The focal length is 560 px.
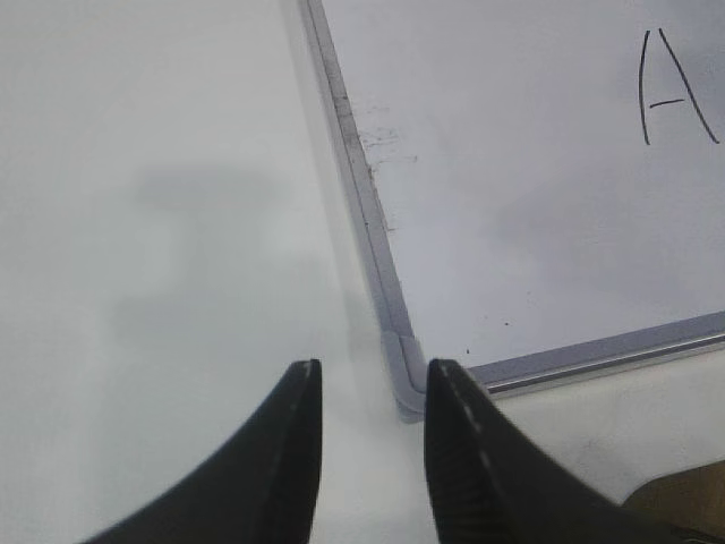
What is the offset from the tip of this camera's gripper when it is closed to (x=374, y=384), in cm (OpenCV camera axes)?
(0.4, 4.1, 18.8)

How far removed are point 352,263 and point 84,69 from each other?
28.0cm

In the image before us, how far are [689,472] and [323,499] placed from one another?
0.606 ft

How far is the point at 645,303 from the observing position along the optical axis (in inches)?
12.47

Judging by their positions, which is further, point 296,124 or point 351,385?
point 296,124

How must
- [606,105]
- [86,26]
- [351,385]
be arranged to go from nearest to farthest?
[351,385] → [606,105] → [86,26]

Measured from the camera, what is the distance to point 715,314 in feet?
1.022

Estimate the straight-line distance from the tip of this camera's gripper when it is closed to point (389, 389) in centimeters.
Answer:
19.2

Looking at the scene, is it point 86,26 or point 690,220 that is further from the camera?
point 86,26

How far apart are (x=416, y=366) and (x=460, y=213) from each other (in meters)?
0.104

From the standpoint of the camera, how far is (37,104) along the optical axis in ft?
1.410

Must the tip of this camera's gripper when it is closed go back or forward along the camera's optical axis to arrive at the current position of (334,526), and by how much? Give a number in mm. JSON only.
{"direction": "forward", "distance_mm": 156}

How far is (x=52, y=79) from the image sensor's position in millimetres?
442

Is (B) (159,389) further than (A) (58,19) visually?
No

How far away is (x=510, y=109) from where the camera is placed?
0.390 meters

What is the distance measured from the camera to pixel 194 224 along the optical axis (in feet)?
1.207

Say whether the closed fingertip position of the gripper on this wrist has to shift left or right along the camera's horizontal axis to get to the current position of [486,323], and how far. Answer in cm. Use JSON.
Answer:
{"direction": "right", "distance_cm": 6.8}

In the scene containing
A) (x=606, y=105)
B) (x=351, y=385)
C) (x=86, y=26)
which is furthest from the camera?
(x=86, y=26)

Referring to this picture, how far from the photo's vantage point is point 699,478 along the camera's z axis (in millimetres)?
281

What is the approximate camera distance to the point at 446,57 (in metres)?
0.418

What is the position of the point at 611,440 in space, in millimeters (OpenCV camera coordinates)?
(128, 96, 289)

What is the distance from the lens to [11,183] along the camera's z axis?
39.4 centimetres

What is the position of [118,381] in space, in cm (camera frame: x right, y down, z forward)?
(-13.9, 7.3, 32.0)

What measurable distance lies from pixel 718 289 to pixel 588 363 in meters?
0.091

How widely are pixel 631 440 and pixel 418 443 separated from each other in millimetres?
109

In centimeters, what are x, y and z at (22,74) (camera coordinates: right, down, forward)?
(-27.1, -14.3, 44.7)

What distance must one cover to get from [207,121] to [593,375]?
0.308 metres
